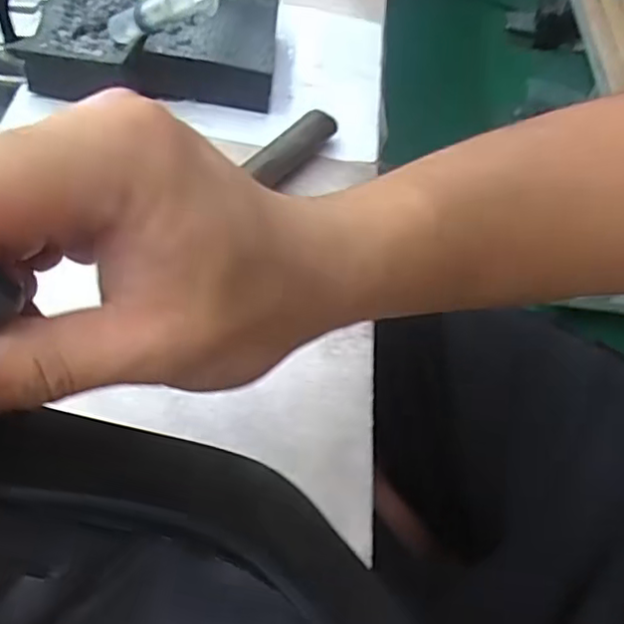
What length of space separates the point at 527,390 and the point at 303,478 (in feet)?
0.859

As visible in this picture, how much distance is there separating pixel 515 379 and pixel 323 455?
0.241 m

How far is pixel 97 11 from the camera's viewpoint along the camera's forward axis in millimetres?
454

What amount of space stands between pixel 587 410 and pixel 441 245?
1.047 feet

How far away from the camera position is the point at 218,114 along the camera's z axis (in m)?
0.435

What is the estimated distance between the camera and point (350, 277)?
8.13 inches

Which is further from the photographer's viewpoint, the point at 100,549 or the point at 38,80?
the point at 38,80

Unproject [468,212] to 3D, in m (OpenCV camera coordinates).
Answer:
(0.054, -0.035, 0.235)

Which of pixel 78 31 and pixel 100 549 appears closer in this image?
pixel 100 549

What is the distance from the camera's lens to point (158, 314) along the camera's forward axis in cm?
16.8

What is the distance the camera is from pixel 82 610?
0.161 meters

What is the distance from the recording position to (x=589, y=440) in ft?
1.597

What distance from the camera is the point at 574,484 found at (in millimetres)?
487

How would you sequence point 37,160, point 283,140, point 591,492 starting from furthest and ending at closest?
point 591,492, point 283,140, point 37,160

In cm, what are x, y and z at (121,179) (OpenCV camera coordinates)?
(-4.6, -3.2, 15.3)

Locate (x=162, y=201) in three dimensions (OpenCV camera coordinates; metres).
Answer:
(-0.037, -0.027, 0.157)

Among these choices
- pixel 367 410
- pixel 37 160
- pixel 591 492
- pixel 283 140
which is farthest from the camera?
pixel 591 492

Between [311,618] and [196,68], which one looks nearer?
[311,618]

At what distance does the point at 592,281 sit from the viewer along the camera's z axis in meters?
0.289

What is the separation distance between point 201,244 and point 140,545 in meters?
0.085

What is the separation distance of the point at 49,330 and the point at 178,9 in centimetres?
28.4

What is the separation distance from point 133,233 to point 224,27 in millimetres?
332

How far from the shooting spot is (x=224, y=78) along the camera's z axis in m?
0.428
